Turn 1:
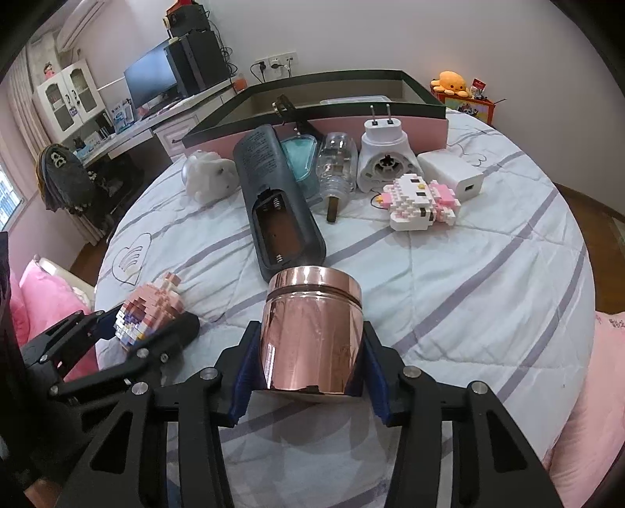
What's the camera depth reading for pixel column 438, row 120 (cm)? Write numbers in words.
sixteen centimetres

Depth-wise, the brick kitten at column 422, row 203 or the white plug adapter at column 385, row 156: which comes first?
the brick kitten

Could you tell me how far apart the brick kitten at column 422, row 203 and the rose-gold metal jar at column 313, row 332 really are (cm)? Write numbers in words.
ten centimetres

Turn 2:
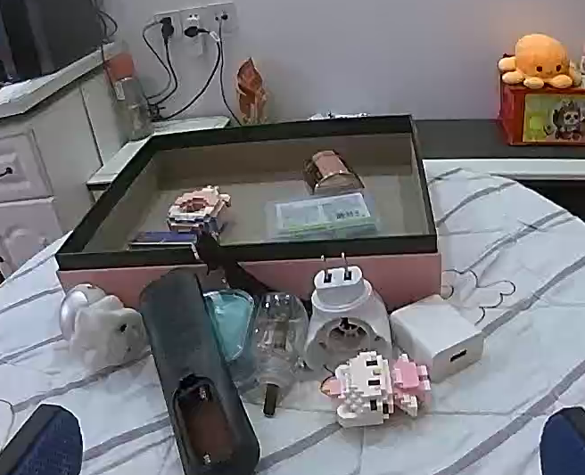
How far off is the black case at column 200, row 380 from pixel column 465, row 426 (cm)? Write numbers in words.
fifteen centimetres

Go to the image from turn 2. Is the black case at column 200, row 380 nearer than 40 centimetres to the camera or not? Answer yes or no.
yes

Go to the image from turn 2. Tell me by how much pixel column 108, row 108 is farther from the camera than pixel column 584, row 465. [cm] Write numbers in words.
one hundred forty-three centimetres

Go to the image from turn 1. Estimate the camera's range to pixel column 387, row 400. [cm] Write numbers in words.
seven centimetres

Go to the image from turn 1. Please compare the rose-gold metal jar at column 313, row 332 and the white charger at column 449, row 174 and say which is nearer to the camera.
the rose-gold metal jar

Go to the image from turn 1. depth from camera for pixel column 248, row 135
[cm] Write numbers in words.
nineteen centimetres

